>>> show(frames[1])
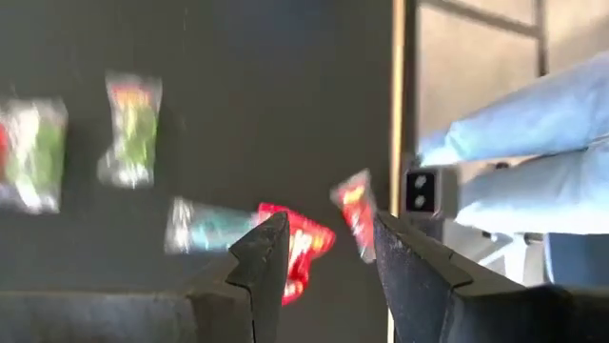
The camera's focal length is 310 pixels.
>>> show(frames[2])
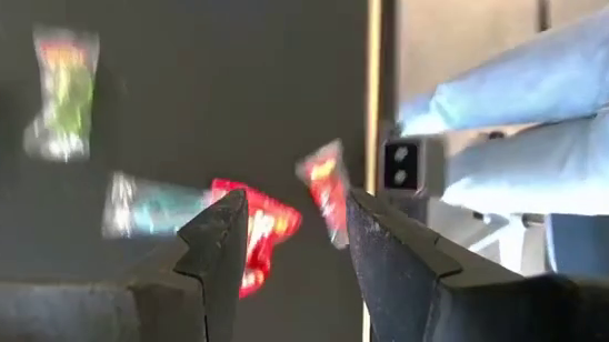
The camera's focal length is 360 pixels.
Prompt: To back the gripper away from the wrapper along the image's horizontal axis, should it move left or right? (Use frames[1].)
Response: right

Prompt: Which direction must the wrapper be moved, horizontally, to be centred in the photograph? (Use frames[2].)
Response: right

